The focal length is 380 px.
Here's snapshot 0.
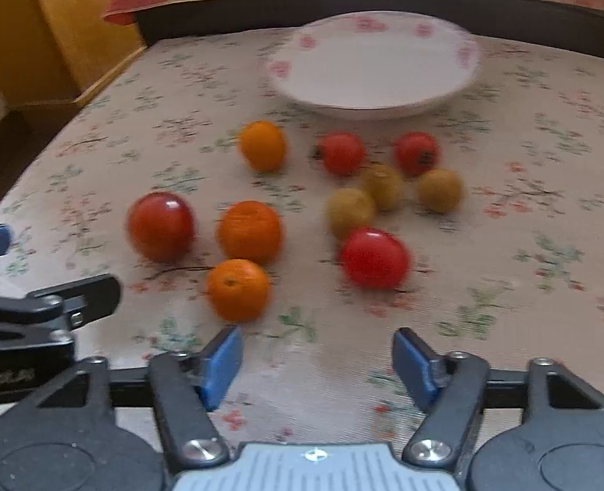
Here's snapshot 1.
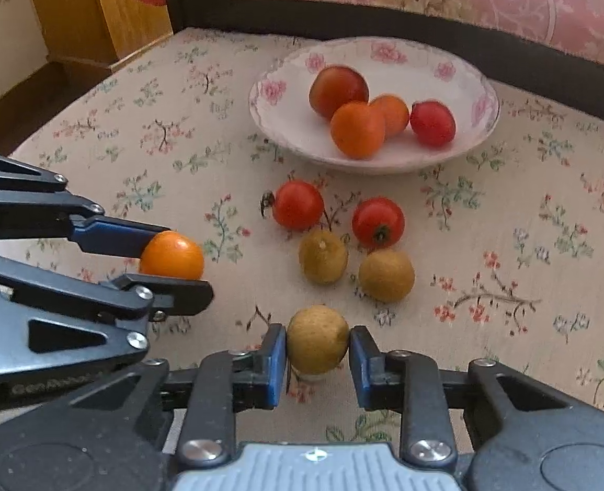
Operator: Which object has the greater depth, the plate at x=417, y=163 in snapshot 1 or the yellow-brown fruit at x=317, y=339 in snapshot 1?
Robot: The plate.
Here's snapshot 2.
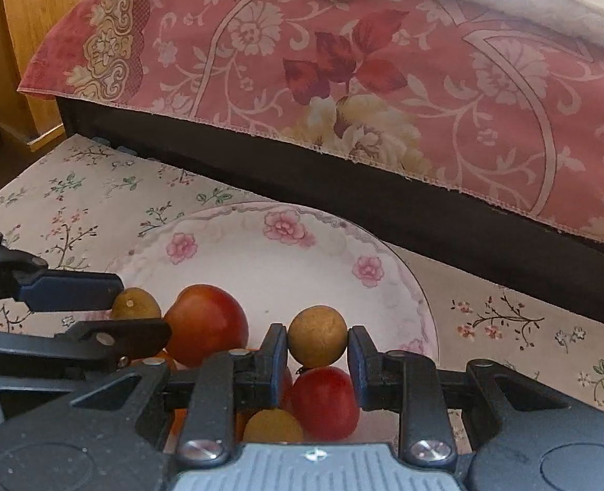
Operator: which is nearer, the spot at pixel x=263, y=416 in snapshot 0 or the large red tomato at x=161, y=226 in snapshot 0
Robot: The spot at pixel x=263, y=416 in snapshot 0.
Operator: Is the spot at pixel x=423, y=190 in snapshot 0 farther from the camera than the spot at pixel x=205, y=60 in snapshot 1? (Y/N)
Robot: N.
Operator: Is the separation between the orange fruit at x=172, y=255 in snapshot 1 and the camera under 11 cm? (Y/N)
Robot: N.
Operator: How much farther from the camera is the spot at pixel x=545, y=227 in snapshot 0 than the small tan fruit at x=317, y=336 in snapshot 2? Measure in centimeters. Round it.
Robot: 6 cm.
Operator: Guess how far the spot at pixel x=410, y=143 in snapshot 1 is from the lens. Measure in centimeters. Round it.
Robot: 26 cm.
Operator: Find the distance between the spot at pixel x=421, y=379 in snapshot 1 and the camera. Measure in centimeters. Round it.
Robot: 8 cm.
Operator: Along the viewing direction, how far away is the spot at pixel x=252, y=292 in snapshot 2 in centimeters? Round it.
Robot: 22 cm.
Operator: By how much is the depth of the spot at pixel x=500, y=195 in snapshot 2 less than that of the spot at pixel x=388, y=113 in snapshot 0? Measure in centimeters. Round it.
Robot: 4 cm.
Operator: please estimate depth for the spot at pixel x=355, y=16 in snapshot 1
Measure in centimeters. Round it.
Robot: 34 cm.
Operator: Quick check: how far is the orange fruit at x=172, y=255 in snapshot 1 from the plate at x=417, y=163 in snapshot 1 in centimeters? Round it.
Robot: 14 cm.
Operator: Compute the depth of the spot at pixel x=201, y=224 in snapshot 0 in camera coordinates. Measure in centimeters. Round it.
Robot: 25 cm.
